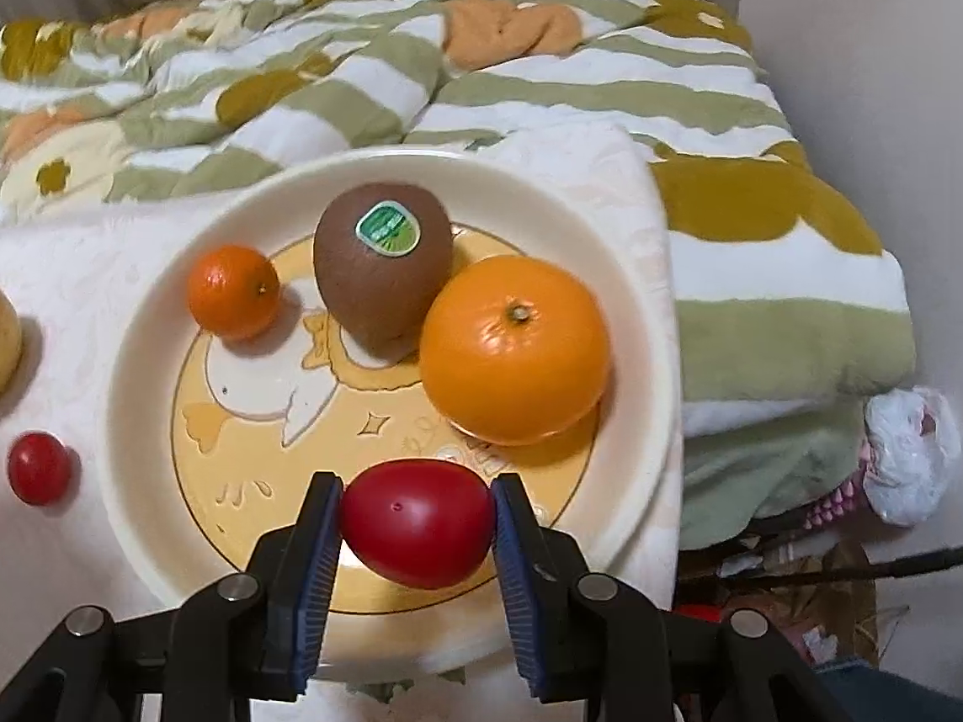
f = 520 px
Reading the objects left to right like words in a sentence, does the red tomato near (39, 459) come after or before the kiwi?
before
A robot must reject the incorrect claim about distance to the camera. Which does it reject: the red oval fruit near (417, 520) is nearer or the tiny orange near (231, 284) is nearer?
the tiny orange is nearer
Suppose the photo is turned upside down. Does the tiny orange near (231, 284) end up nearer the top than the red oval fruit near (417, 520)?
no
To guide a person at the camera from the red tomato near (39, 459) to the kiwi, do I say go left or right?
right
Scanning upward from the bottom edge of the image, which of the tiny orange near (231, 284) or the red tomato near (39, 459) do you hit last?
the tiny orange
